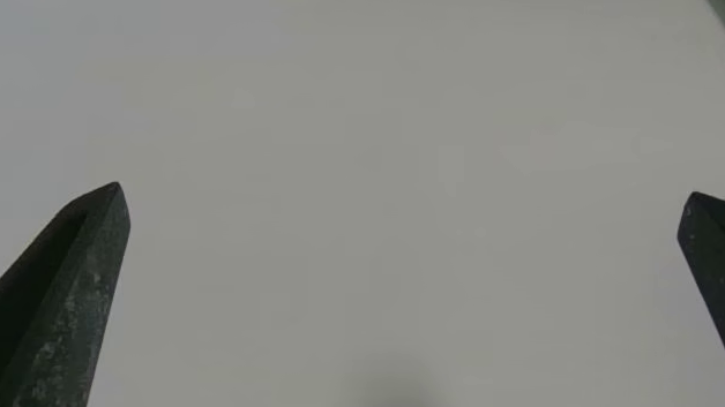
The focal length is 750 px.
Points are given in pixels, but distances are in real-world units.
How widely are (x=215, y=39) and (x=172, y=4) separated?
1.59 inches

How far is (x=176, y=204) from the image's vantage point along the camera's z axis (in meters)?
0.25

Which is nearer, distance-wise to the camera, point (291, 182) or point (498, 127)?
point (291, 182)

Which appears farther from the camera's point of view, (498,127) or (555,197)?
(498,127)

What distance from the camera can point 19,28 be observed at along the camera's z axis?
331 mm

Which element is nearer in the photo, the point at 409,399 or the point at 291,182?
the point at 409,399

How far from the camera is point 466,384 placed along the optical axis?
0.20m

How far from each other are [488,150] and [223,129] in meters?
0.10

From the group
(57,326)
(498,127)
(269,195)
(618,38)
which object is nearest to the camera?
(57,326)

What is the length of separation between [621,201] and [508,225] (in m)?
0.04

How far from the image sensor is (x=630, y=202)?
0.828ft

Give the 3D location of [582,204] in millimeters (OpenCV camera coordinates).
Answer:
(73, 1, 251)

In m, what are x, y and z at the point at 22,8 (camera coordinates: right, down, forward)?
(-0.158, -0.090, 0.343)

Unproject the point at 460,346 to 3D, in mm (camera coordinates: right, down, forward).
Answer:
(27, 40, 208)

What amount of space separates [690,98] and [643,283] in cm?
10.5

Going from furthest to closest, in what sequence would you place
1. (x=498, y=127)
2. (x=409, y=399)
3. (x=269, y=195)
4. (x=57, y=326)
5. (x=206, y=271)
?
(x=498, y=127) > (x=269, y=195) > (x=206, y=271) > (x=409, y=399) > (x=57, y=326)

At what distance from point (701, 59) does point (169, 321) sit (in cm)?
24.3

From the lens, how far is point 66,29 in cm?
33.0

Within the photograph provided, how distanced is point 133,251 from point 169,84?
0.09m

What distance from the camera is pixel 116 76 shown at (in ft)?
1.00

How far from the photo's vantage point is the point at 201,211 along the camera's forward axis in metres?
0.25

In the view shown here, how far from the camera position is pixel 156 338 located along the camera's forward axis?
0.686 ft

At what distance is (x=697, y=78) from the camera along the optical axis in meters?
0.31
